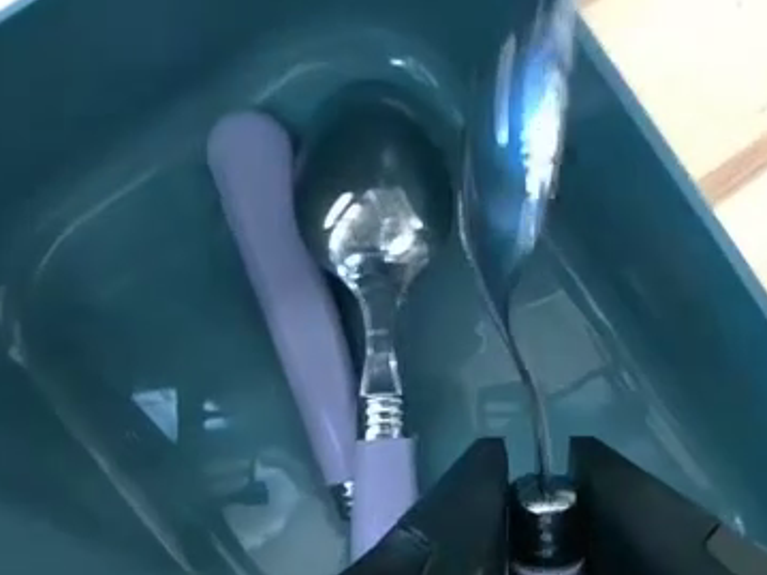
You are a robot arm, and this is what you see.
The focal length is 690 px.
**Suppose a fan blew on the purple handle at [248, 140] from the side that faces the centre of the picture. Which way would it get pushed, right or left?**
left

**If only the right half of the picture were kept, would the purple handle be cropped out?**
yes

**Which side edge, right or left, could the teal plastic bin at [26, 313] reach only after the longer sideways trip?**
right

